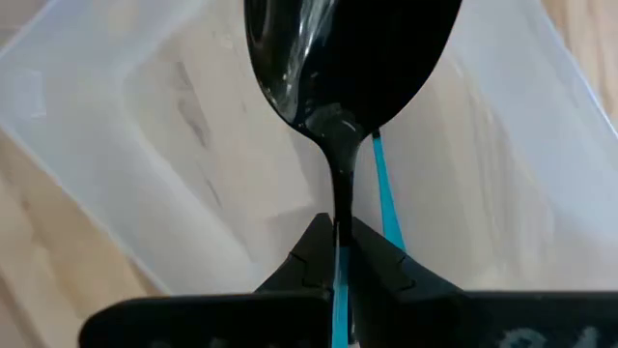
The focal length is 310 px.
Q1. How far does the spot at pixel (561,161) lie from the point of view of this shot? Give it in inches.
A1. Close to 7.3 in.

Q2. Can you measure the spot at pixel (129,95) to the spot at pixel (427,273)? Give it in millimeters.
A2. Close to 191 mm.

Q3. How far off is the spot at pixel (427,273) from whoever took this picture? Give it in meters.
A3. It's 0.067 m away.

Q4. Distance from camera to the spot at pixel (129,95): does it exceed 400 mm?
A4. No.

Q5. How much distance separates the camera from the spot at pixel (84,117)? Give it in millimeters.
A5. Maybe 188 mm.

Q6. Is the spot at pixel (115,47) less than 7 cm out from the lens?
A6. No.

